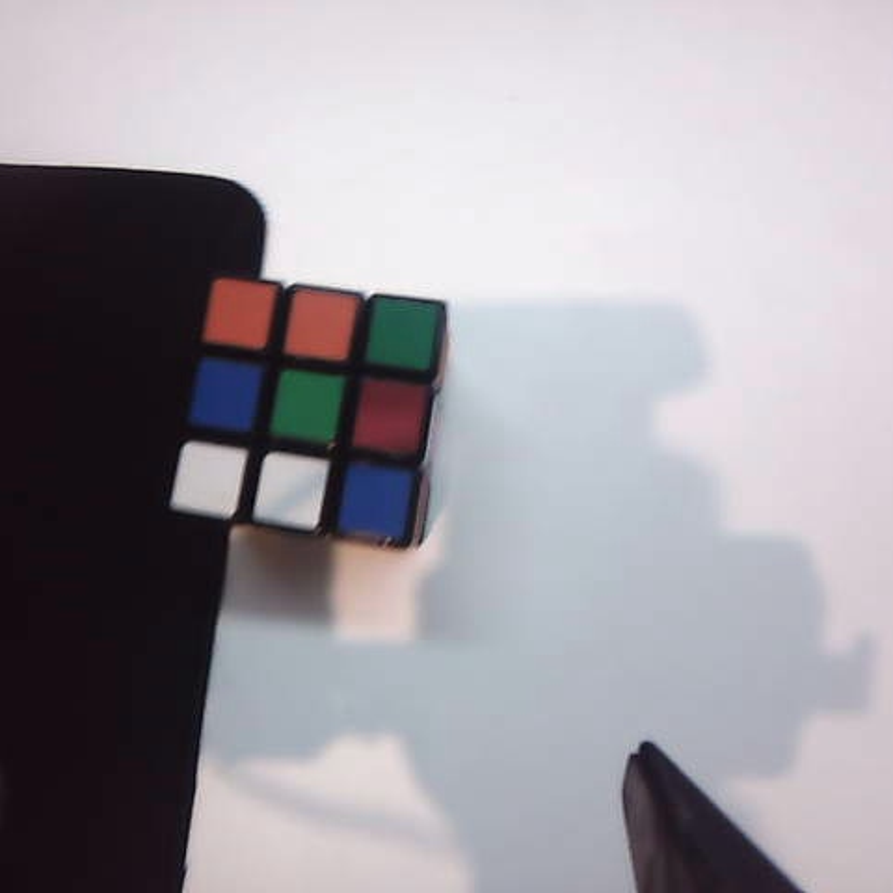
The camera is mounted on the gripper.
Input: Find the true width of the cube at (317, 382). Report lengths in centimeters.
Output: 5.5 centimeters
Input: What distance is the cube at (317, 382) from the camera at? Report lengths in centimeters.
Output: 19.2 centimeters
